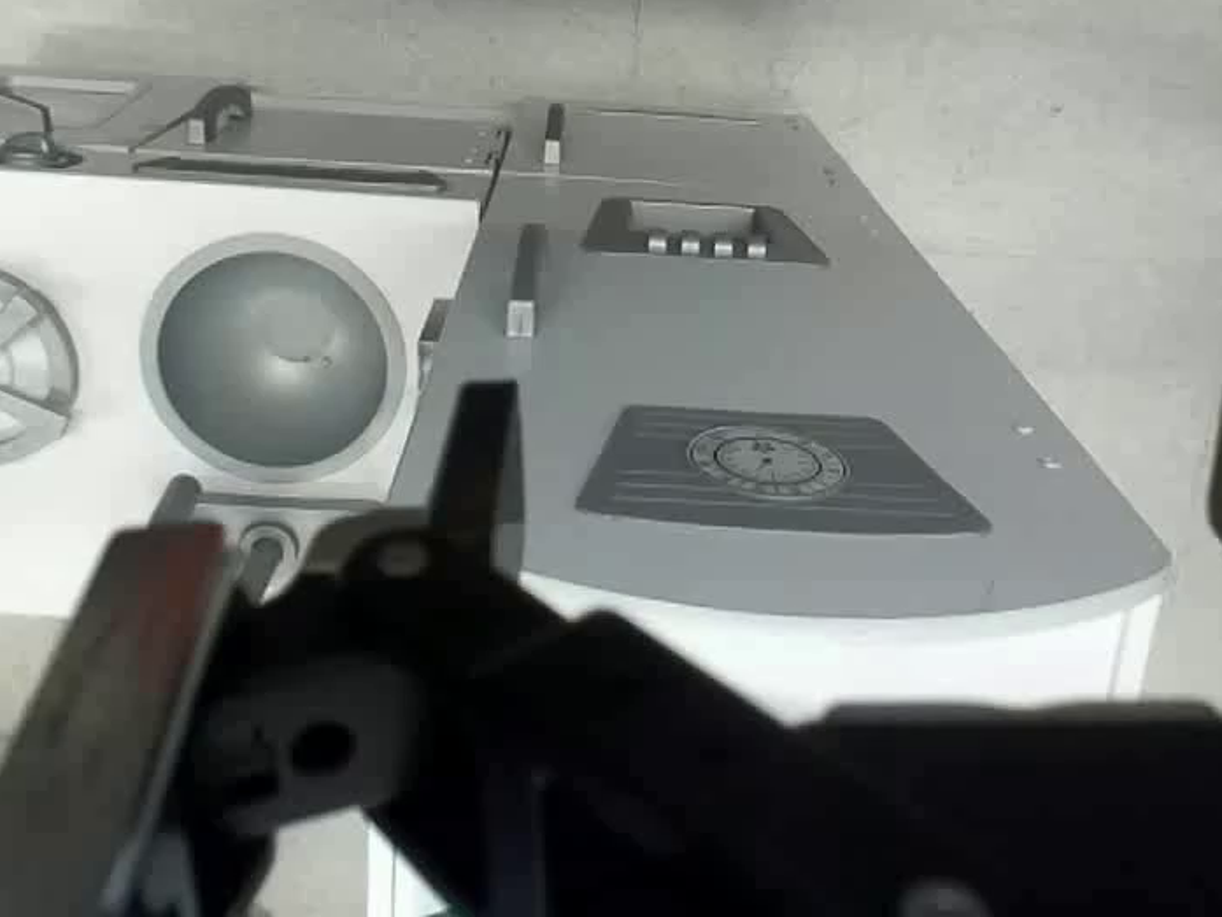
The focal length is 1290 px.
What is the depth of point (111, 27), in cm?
122.6
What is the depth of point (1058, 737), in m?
0.095
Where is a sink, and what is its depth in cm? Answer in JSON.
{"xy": [281, 363], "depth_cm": 81.2}
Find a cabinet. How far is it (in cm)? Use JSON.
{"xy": [786, 339], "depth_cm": 53.8}
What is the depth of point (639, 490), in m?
0.398
